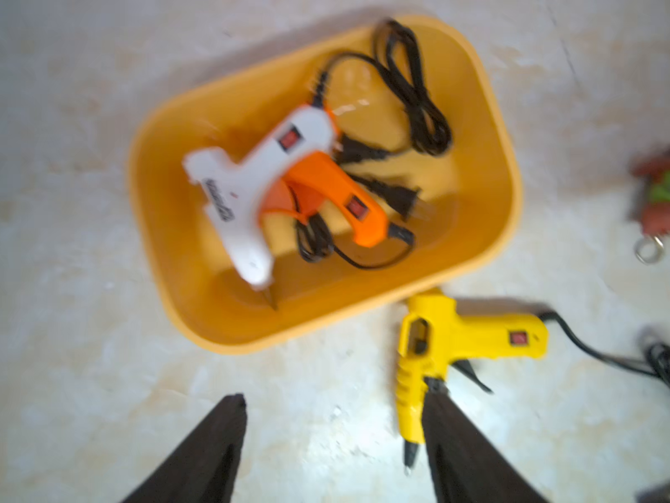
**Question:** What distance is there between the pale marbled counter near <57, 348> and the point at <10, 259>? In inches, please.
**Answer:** 3 in or so.

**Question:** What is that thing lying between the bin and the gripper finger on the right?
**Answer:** A yellow glue gun

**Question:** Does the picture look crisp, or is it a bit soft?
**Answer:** A bit soft and blurry

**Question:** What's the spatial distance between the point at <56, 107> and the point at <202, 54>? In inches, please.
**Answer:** About 5 in.

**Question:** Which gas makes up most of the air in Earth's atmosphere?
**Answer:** Nitrogen

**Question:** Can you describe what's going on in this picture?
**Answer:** A yellow-orange plastic bin holding a white and orange glue gun and a smaller orange one sits on a pale marbled surface. A yellow glue gun lies outside the bin, near two dark gripper fingers at the bottom edge. Part of a red and green object with a metal ring shows at the right edge.

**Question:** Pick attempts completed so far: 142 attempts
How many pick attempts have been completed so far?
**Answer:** 142 attempts

